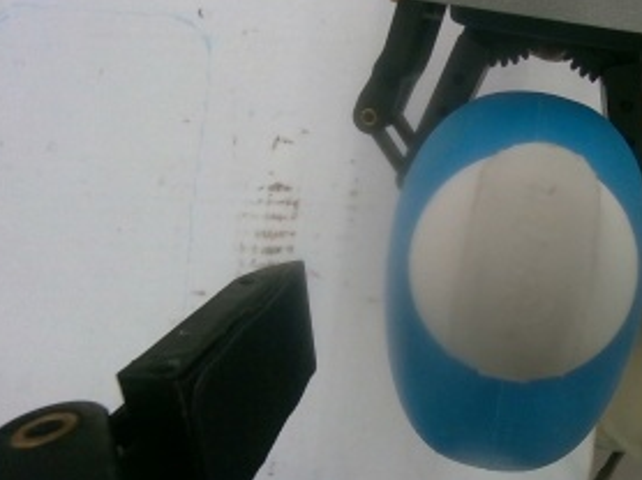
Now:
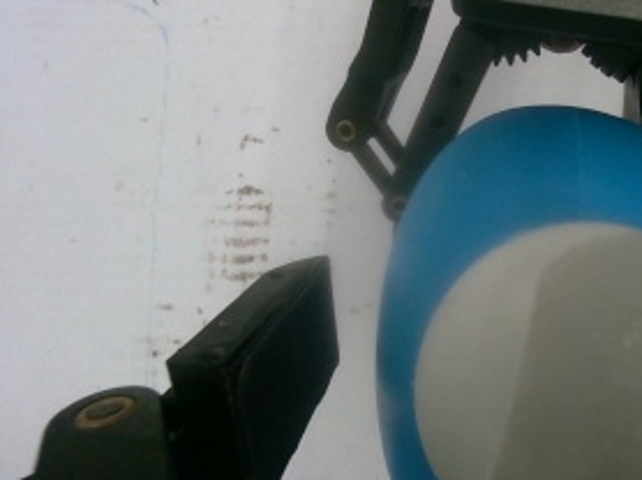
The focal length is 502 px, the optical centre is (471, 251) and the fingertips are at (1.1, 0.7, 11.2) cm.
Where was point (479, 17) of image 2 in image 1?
[481, 24]
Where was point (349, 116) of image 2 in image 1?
[372, 105]
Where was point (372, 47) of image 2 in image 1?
[393, 48]
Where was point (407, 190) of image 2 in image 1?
[412, 157]
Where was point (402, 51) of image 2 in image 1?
[417, 55]
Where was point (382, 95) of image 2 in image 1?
[398, 90]
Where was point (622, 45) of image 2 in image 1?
[582, 47]
